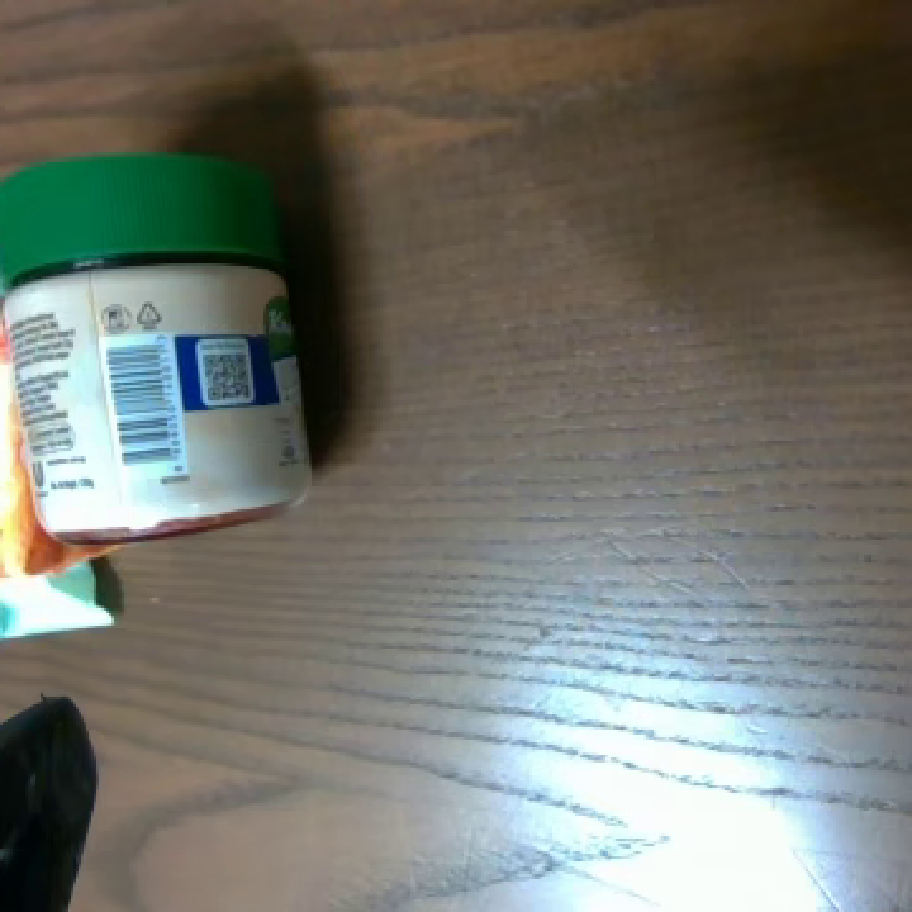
Q: Quick check: is the jar @ column 145, row 312 less than 3.3 cm wide?
A: Yes B: No
A: B
Q: To get the jar @ column 145, row 312 to the horizontal middle of the wrist-camera image, which way does it need to be moved sideways?
A: right B: left
A: A
